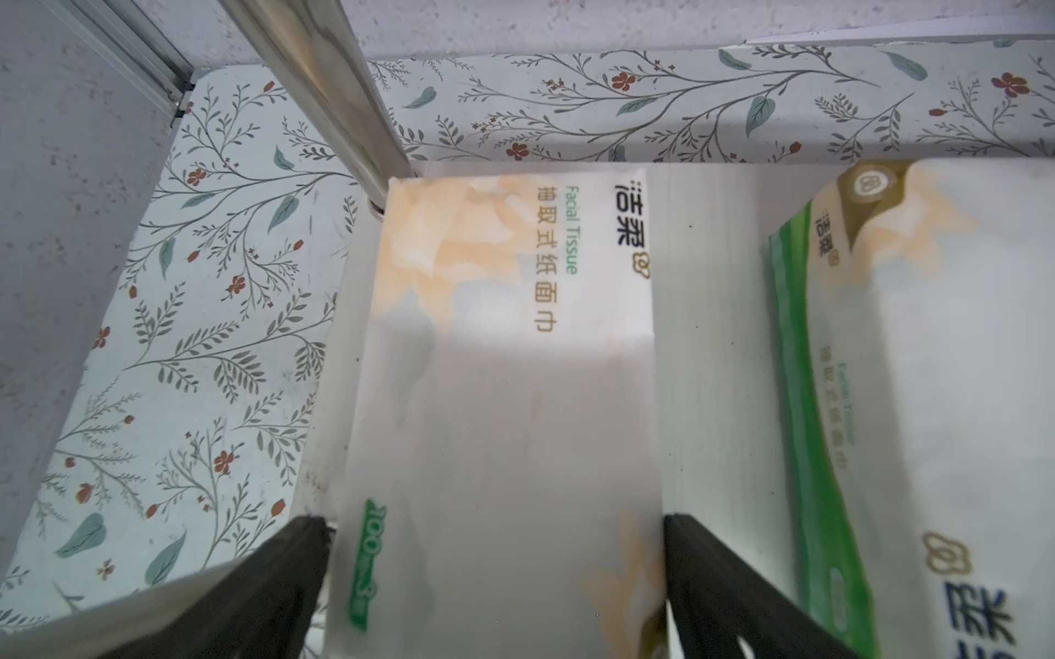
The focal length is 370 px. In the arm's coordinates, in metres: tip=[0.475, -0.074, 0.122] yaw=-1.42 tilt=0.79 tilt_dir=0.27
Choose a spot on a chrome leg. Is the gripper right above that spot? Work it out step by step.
Chrome leg: pixel (320, 86)
Going straight down, the gripper lands at: (502, 535)
Gap right in the picture ~ -0.059 m
Gap up in the picture ~ 0.129 m
Picture right, in the arm's axes = (cos(yaw), sin(yaw)) = (cos(-1.42), sin(-1.42)) = (0.150, -0.989)
Picture up, in the arm's axes = (-sin(yaw), cos(yaw)) = (0.989, 0.150)
Move = gap right * picture right + gap up * picture up = -0.059 * (0.150, -0.989) + 0.129 * (0.989, 0.150) = (0.119, 0.078) m
Target = tip + move = (0.475, -0.074) + (0.119, 0.078) = (0.594, 0.004) m
Distance to move = sqrt(0.119**2 + 0.078**2) = 0.142 m
Lined up (within 0.02 m)? 0.142 >= 0.02, so no
